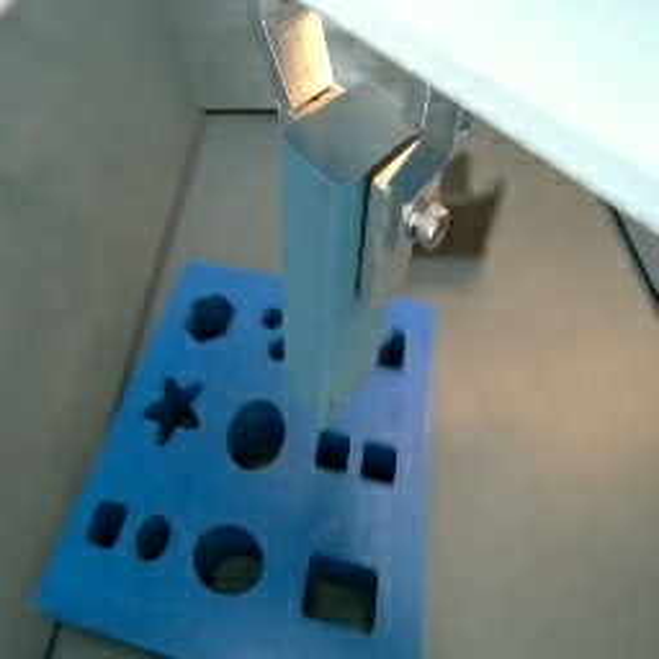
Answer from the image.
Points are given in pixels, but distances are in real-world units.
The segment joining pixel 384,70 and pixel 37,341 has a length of 50.3 centimeters.
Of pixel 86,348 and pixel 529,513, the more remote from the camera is pixel 86,348.
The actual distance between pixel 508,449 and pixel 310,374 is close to 23.4 centimeters.
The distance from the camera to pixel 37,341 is 32.0 centimeters.
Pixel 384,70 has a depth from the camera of 58.0 centimeters.
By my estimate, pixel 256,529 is 25.8 centimeters from the camera.
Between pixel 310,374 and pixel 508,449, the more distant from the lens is pixel 508,449.
